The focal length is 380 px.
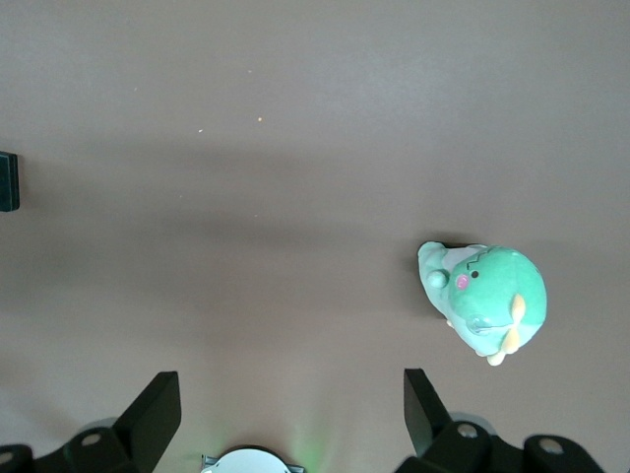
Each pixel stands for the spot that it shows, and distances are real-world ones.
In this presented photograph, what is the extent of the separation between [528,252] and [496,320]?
21.3cm

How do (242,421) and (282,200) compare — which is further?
(242,421)

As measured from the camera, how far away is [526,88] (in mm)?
489

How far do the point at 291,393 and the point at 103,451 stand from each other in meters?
0.588

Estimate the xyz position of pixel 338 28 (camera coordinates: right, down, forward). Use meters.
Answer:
(0.026, -0.262, 0.473)

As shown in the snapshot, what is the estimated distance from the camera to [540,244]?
55.4cm

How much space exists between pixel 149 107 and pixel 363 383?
20.99 inches

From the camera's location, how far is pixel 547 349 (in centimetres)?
60.9

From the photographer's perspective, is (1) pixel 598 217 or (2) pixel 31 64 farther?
(1) pixel 598 217

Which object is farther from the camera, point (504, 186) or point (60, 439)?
point (60, 439)

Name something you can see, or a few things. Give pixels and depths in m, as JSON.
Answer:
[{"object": "plush dinosaur", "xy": [485, 299], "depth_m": 0.400}]

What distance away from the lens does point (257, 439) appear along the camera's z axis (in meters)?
0.680

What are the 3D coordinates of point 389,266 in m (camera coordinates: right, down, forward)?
(0.107, 0.043, 0.570)

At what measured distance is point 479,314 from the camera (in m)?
0.404

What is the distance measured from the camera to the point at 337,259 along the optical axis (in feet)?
1.867

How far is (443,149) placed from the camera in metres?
0.516

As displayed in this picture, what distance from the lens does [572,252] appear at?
55.6 centimetres

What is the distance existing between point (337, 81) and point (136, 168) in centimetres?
30.3
